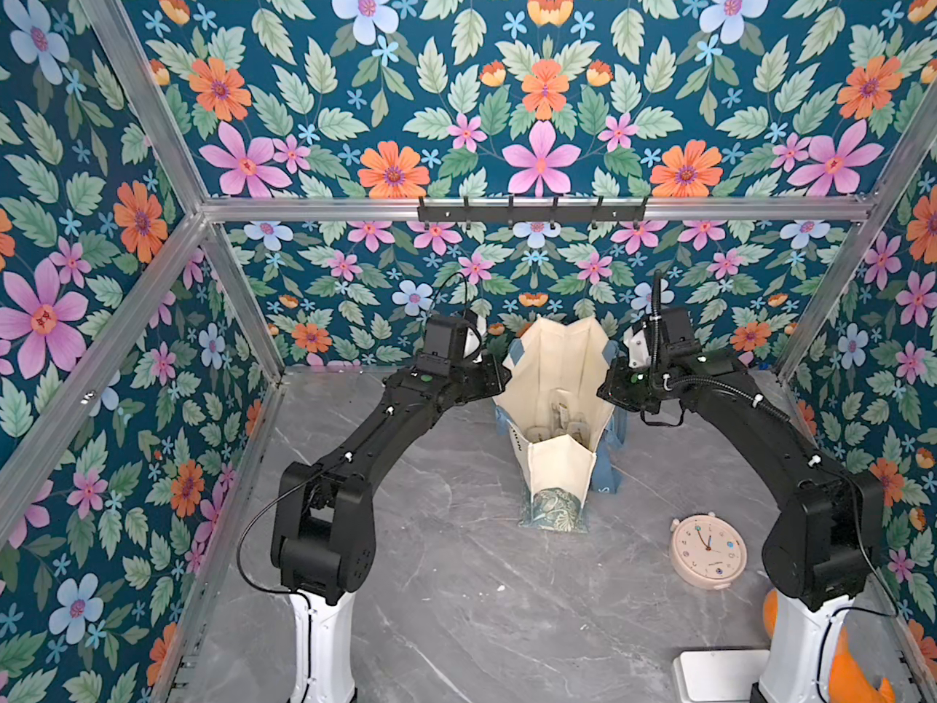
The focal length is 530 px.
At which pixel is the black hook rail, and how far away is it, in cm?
(493, 213), 93.9 cm
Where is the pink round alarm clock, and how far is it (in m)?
(708, 550), 0.922 m
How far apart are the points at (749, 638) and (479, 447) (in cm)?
58.5
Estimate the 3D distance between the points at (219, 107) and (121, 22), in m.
0.141
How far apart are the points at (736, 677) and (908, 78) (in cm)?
92.9
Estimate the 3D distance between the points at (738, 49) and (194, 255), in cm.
95.2
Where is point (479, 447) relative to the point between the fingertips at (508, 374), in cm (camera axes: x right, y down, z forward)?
-5.9, 13.9, 14.8
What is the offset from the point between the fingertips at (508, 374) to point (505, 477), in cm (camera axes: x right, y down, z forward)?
-0.5, 19.6, 10.5
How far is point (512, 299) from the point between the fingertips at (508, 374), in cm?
24.8
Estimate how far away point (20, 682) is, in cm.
63.4
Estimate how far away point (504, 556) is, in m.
0.945
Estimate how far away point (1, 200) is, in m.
0.603
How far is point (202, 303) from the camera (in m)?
1.006
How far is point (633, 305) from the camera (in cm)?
113.9
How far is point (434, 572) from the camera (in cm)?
93.2
